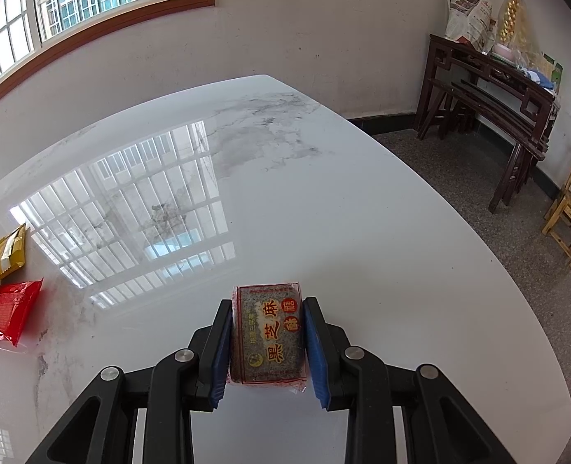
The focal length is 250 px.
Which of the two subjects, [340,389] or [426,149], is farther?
[426,149]

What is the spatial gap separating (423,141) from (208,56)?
1.521 meters

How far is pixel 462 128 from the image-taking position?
1.657 meters

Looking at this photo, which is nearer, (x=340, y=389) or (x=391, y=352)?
(x=340, y=389)

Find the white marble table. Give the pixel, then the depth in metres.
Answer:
(352, 218), 0.177 metres

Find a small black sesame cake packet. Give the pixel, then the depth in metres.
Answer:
(267,335), 0.099 metres

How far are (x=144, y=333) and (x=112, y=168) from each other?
21.1 centimetres

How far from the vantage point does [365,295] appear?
137 millimetres

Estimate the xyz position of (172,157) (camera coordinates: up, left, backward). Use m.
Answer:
(0.079, 0.117, -0.238)

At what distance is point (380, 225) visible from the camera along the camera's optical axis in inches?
6.78

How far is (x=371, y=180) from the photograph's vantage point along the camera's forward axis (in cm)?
20.7

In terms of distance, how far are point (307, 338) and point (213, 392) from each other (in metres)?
0.045

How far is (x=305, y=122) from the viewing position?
28.4 cm

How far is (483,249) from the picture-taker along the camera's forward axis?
0.519 ft

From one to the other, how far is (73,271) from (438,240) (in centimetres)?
27.8

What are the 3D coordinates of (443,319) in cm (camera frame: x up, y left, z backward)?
(-5.1, -9.5, -12.3)

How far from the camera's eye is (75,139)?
328 mm

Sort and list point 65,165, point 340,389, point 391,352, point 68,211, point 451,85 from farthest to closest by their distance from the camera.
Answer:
point 451,85 → point 65,165 → point 68,211 → point 391,352 → point 340,389

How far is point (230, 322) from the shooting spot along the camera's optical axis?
9.8cm
